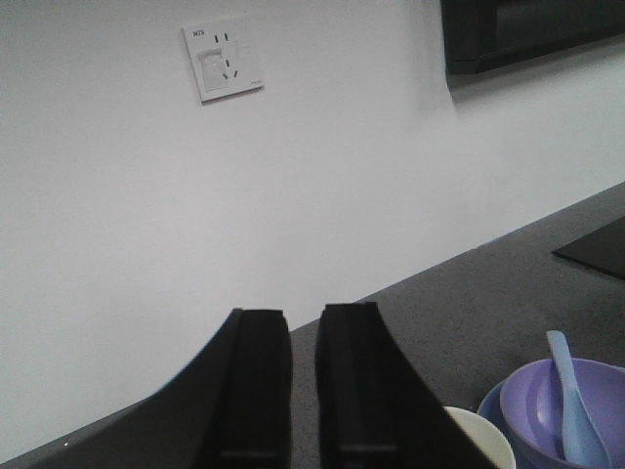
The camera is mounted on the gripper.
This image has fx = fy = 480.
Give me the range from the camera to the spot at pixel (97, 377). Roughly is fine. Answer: 62 centimeters.
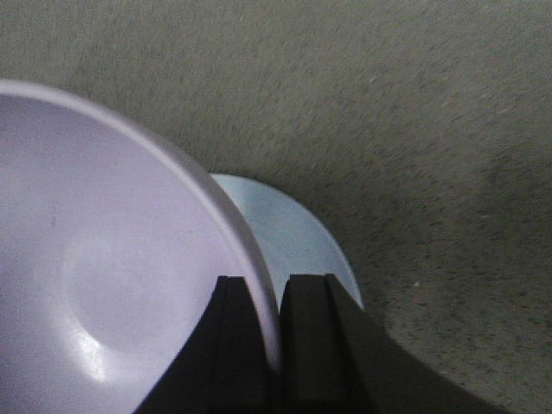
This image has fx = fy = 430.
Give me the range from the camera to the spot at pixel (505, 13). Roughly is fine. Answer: 36 centimeters.
